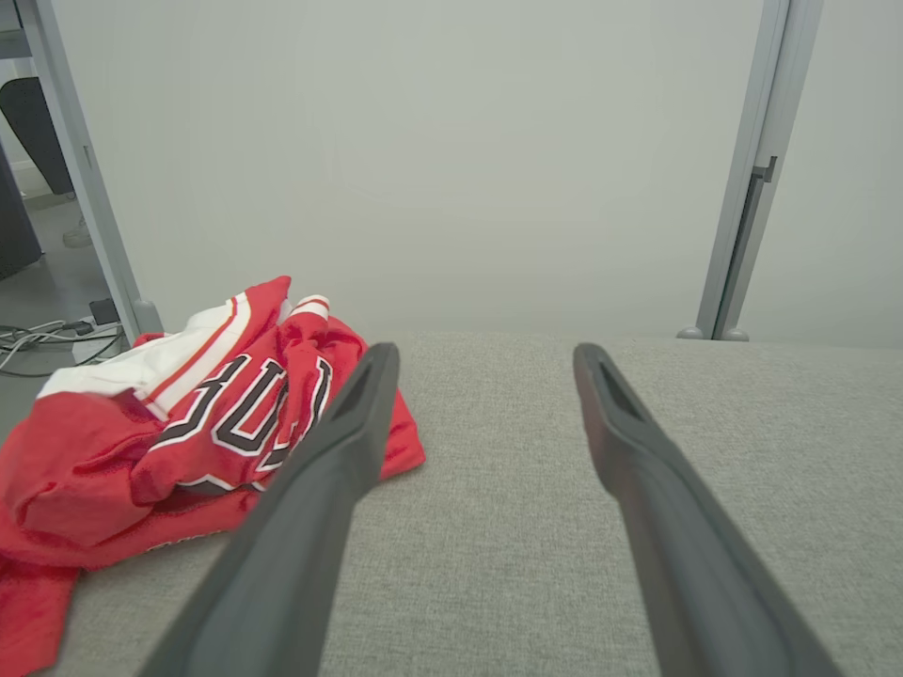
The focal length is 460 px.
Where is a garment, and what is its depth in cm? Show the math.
Position in the image: (139, 459)
Opposite edges: (43, 388), (159, 544)
Span in the image = √((159 - 43)² + (544 - 388)²) = 194 px
True span ≈ 8.8 cm
Distance from the camera = focal length · true span / span in the image = 460 · 8.8 / 194 = 20.9 cm
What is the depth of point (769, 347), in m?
0.434
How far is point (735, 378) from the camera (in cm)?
37.4
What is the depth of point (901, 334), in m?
0.700
